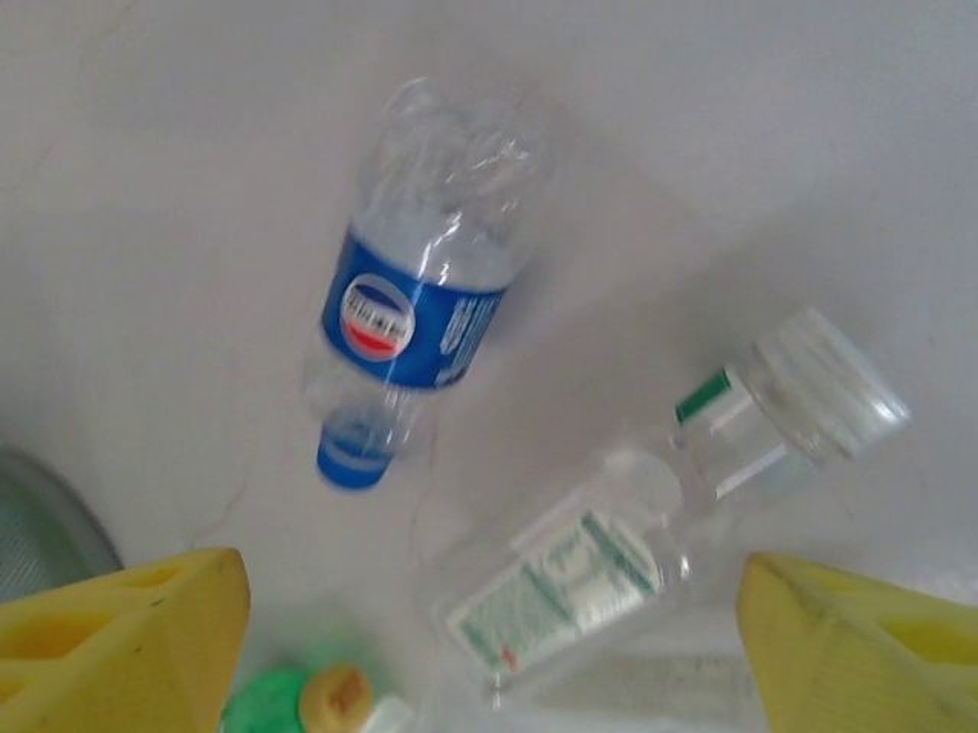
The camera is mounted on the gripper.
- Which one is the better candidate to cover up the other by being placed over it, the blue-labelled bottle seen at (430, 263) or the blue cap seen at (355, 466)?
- The blue-labelled bottle
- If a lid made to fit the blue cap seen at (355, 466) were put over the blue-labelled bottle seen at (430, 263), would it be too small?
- Yes
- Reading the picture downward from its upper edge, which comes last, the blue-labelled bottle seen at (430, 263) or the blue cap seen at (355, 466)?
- The blue cap
